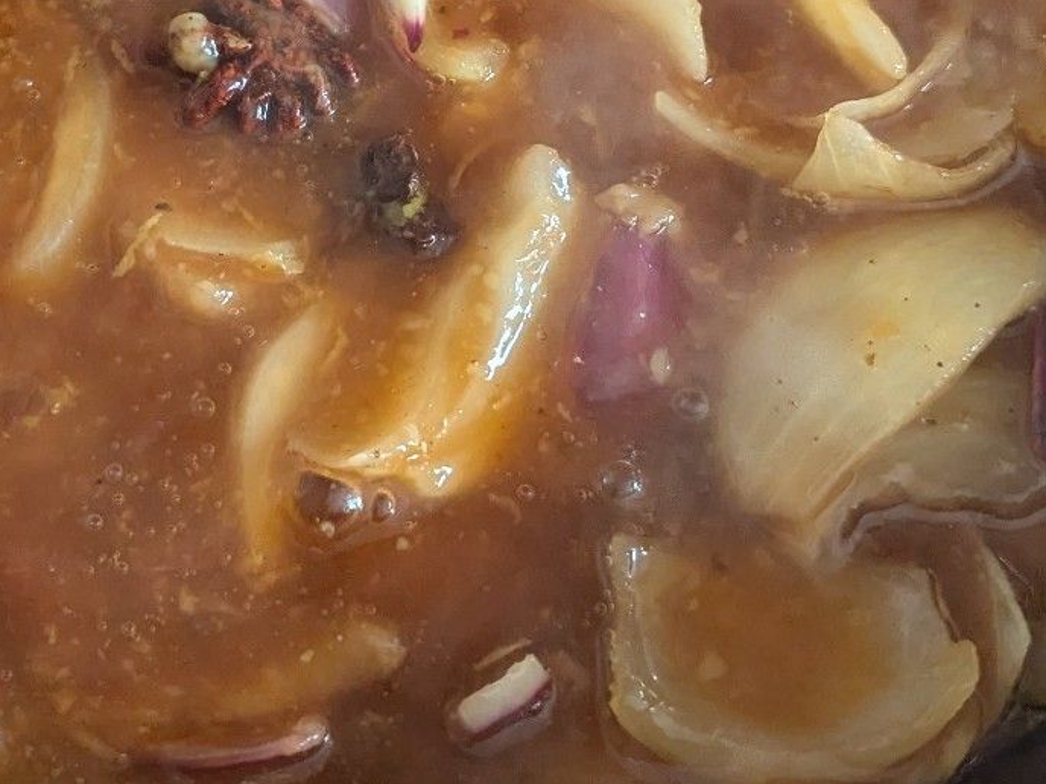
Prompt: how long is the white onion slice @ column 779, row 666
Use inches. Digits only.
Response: 1.8

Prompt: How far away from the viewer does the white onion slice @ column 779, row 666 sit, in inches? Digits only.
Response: 13.2

